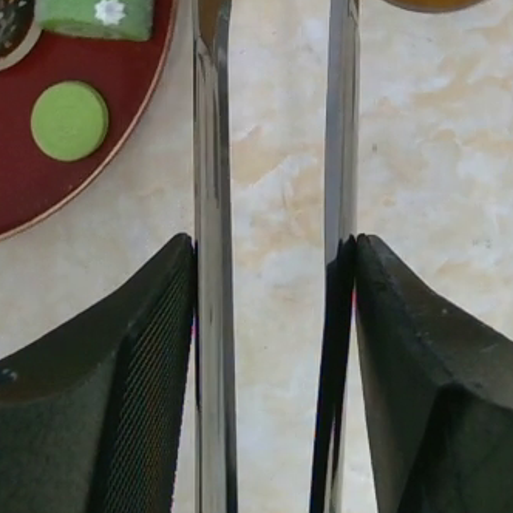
Query: How wide should I open the fingers to get around the green macaron?
a: 0.6 centimetres b: 4.5 centimetres c: 1.2 centimetres d: 2.3 centimetres
Result: b
Query: If I'm looking through this camera, how far away is the green macaron?
a: 67.8 centimetres b: 37.5 centimetres c: 11.5 centimetres d: 20.8 centimetres
Result: b
